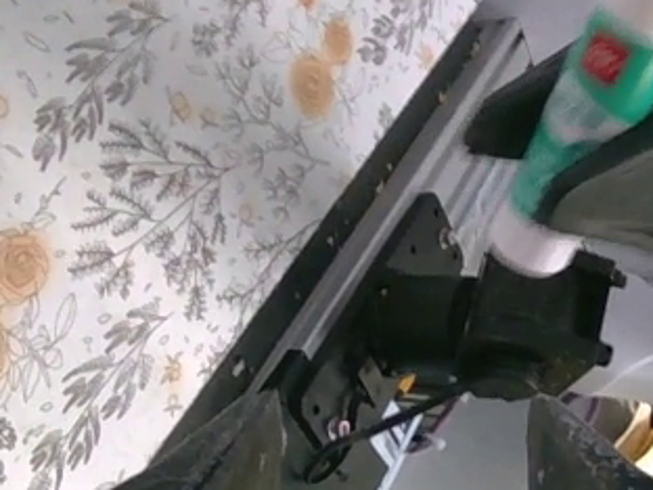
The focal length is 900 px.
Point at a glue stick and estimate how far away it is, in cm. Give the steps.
Position in the image: (626, 53)
Opposite edges: (560, 79), (640, 120)
Size in the image = √((640 − 560)² + (120 − 79)²) = 90 px
Real size ≈ 1.8 cm
Distance = focal length × real size ÷ size in the image = 900 × 1.8 ÷ 90 = 18.0 cm
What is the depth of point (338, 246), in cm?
55.6
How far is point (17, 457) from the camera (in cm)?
37.0
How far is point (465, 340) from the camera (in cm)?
50.9
